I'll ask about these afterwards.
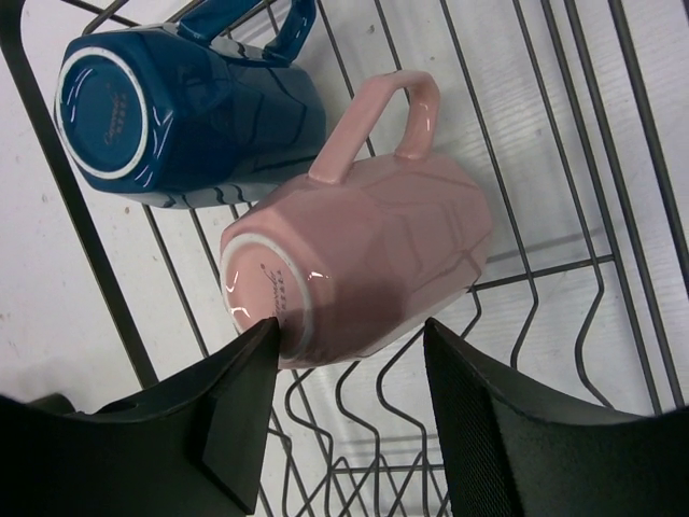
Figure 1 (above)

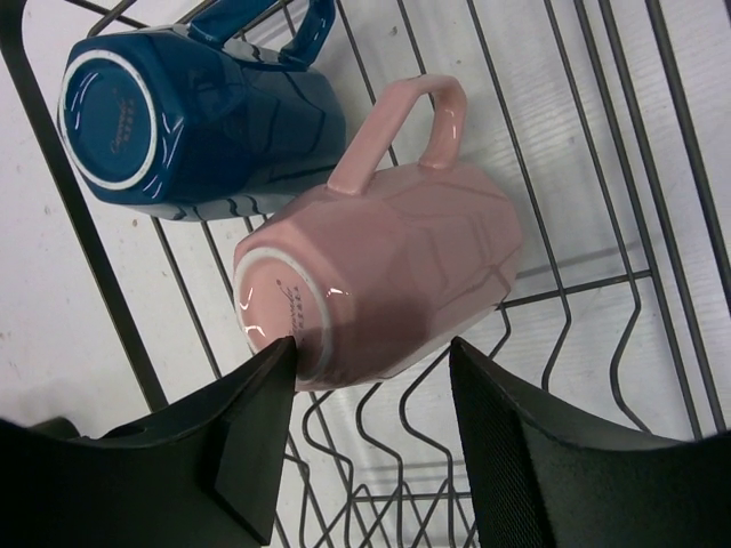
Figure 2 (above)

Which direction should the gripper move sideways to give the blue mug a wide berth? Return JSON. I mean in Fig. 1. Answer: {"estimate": "right"}
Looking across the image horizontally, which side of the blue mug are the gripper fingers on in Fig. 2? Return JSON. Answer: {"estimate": "right"}
